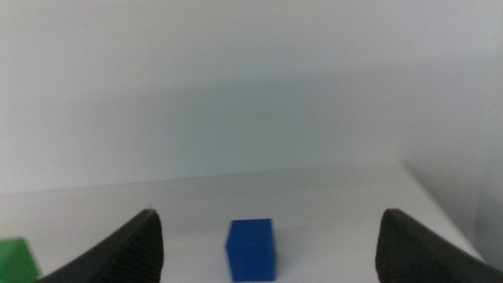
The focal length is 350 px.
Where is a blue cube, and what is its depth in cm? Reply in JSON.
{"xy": [251, 249], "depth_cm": 38.3}
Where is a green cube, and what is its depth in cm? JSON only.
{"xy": [17, 262], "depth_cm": 34.0}
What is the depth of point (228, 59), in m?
0.607
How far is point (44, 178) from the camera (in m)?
0.697
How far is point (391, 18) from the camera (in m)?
0.576
